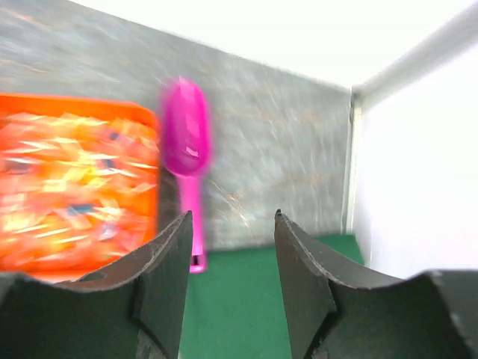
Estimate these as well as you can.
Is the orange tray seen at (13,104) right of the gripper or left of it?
Left
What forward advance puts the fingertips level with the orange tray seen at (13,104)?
Approx. 19.0 centimeters
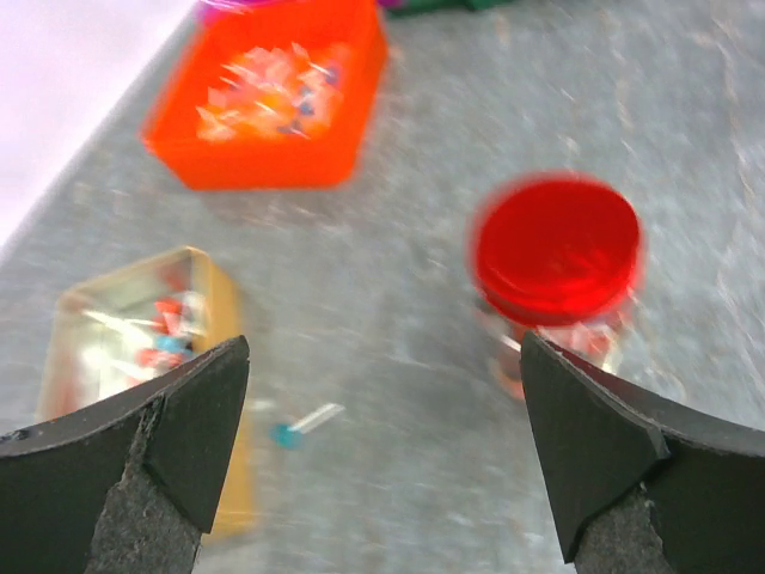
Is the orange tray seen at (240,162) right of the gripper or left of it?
Left
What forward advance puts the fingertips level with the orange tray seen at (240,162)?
Approx. 25.1 centimeters
